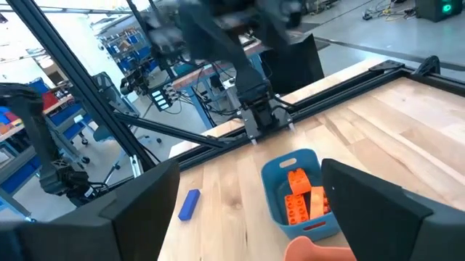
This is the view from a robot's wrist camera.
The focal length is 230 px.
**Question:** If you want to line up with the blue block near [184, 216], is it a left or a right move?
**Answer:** left

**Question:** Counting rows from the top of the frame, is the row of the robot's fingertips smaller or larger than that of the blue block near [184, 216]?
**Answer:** smaller

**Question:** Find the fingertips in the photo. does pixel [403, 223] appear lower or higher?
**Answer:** lower

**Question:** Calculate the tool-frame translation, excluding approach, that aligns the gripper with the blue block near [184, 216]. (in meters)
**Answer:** left by 0.110 meters and down by 0.293 meters

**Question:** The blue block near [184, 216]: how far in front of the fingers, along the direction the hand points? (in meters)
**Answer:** 0.300 meters

